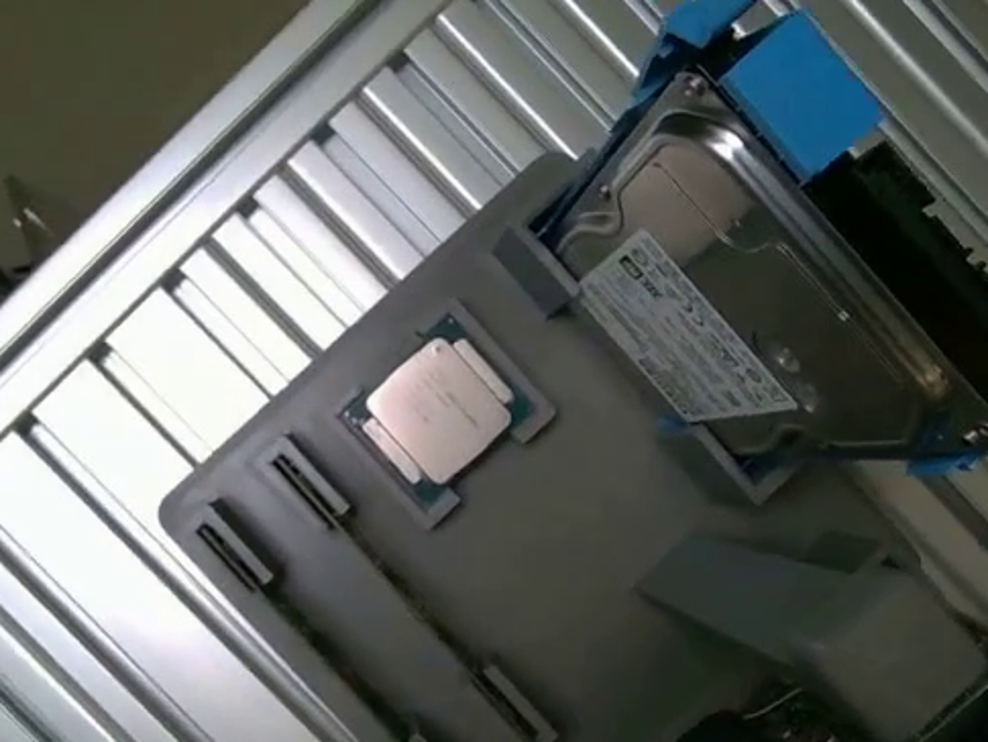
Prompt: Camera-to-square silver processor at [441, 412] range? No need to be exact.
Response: 288 millimeters

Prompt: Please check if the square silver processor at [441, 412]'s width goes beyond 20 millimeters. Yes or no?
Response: yes

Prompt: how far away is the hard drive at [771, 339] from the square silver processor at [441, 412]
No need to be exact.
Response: 121 millimeters

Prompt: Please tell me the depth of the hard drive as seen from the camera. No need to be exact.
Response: 192 millimeters

